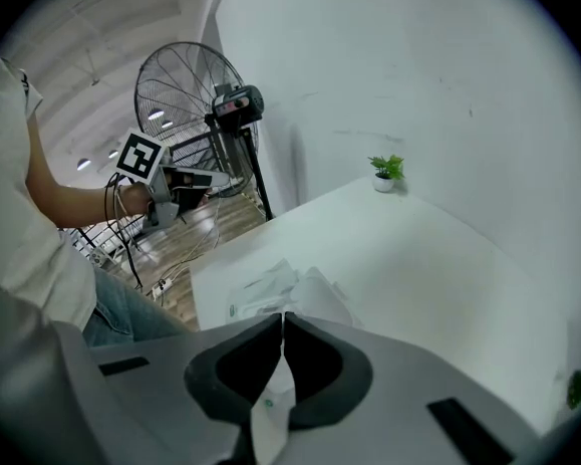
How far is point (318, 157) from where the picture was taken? around 652 millimeters
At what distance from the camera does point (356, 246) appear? around 272 millimeters
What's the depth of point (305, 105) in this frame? around 550 millimeters
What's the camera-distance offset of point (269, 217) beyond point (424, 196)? around 569 millimeters
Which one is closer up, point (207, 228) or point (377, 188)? point (377, 188)
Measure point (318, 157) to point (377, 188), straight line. around 354 millimeters
